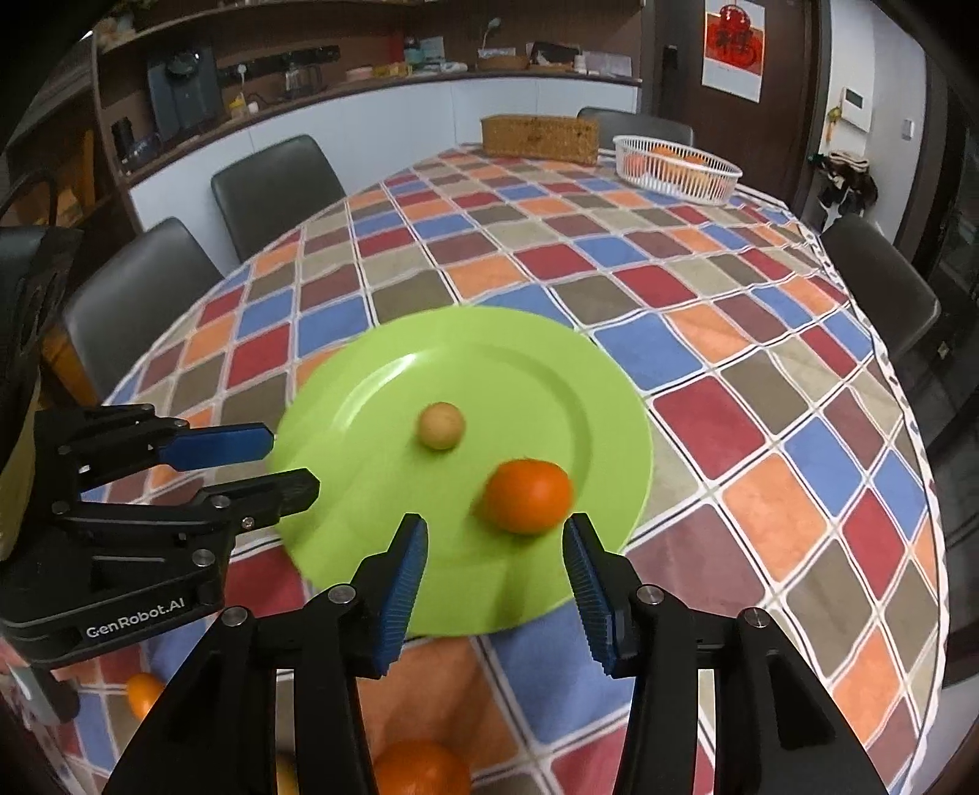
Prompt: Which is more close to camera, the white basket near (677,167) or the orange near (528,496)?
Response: I'd say the orange.

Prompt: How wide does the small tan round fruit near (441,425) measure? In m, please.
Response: 0.027 meters

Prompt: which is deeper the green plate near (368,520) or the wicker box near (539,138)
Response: The farther one is the wicker box.

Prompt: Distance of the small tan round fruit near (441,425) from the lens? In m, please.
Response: Somewhere near 0.206 meters.

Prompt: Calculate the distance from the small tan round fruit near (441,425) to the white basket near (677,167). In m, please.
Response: Around 0.641 meters.

